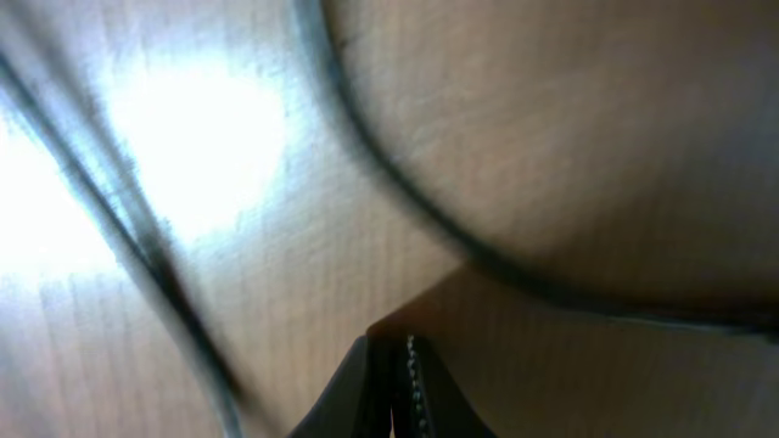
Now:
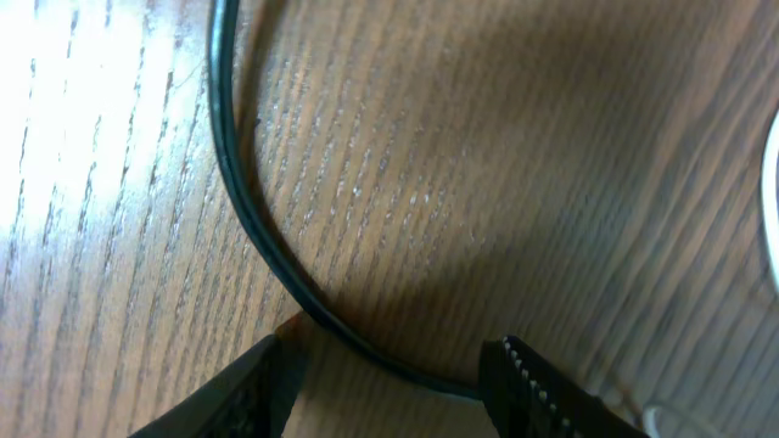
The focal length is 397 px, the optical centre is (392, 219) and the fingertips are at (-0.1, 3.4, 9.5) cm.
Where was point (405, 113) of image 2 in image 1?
out of view
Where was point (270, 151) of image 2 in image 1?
[364, 69]
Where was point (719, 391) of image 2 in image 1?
out of view
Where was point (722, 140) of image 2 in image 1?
out of view
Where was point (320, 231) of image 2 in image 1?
[439, 151]
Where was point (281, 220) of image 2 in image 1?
[392, 146]
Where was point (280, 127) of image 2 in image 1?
[370, 39]
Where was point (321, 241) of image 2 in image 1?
[442, 162]
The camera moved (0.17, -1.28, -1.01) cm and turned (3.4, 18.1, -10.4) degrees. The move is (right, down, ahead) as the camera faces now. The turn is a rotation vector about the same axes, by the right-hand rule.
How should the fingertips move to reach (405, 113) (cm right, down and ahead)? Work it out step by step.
In image 1: out of view, so can't triangulate
Depth ~ 8.8 cm
Right of the camera = (x - centre x) * depth / focal length = (405 - 392) * 8.8 / 397 = 0.3 cm
Down from the camera = (y - centre y) * depth / focal length = (113 - 219) * 8.8 / 397 = -2.3 cm
Offset = (right, down, depth) - fingertips = (0.3, -2.3, 8.8) - (-0.1, 3.4, 9.5) = (0.4, -5.7, -0.7) cm
If I closed now, would that point be between the fingertips? no
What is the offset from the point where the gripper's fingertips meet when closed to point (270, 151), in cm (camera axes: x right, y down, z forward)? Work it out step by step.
In image 1: (364, 69)
Lens distortion: small
With the camera's turn undone = (364, 69) rotated by (-3.4, -18.1, 10.4) degrees = (261, 72)
Shift in y = 72 - 151 = -79 px
Pixels from centre = 72 - 219 = -147 px
Depth = (focal length * move down - pixels from centre * move ahead) / shift = (397 * (-1.28) - (-147) * (-1.01)) / (-79) = (-508.16 - 148.47) / (-79) = -656.63 / (-79) = 8.3 cm
Right of the camera = (x - centre x) * depth / focal length = (270 - 392) * 8.3 / 397 = -2.6 cm
Down from the camera = (y - centre y) * depth / focal length = (151 - 219) * 8.3 / 397 = -1.4 cm
Offset = (right, down, depth) - fingertips = (-2.6, -1.4, 8.3) - (-0.1, 3.4, 9.5) = (-2.5, -4.8, -1.2) cm
If I closed now, would that point be between the fingertips? no
